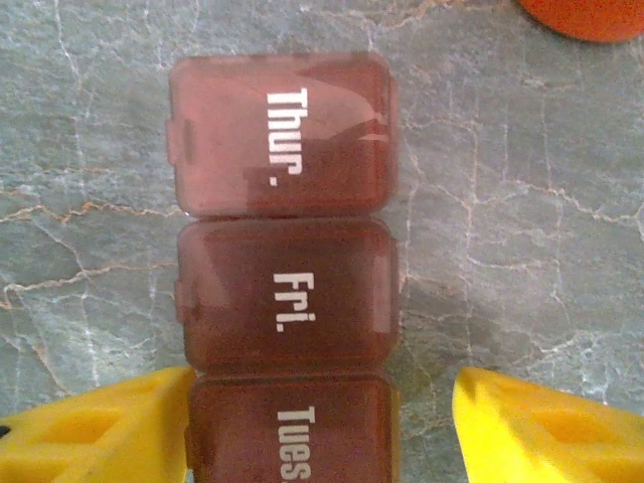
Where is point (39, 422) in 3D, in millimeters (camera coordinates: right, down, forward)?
(-48, 31, 65)

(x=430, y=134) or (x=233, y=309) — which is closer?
(x=233, y=309)

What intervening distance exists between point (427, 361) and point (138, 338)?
71 millimetres

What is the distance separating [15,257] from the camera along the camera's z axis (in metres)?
0.093

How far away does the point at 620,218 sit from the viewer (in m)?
0.094

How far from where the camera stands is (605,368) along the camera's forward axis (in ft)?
0.320

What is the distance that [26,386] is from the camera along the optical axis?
9.5 cm

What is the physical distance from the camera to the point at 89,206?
9.2cm

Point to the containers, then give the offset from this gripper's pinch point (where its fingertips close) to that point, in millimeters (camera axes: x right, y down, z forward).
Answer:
(282, 231), offset (-8, -36, -23)

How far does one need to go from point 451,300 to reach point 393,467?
0.039m

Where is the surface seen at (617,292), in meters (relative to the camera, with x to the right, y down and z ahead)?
(0.072, 0.013, 0.096)

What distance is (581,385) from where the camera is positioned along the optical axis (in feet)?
0.321

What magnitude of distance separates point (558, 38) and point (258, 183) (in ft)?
0.256

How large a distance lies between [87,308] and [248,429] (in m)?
0.052

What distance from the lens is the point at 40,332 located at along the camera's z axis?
0.094m

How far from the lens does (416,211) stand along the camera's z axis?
0.306 ft

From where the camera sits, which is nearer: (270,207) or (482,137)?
(270,207)
